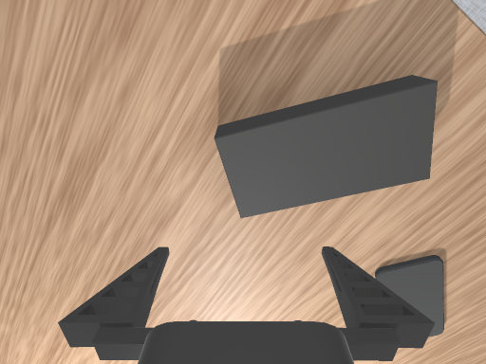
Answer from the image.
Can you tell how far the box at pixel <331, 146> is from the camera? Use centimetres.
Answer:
20.9 centimetres or so.
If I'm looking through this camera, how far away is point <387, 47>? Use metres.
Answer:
Estimated at 0.206 metres.
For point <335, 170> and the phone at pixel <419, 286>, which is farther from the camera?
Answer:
It would be the phone at pixel <419, 286>.
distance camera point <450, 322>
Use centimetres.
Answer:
Approximately 37.1 centimetres.
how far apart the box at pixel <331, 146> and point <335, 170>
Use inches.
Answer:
Estimated: 0.9 inches.
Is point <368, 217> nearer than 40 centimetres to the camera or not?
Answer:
yes
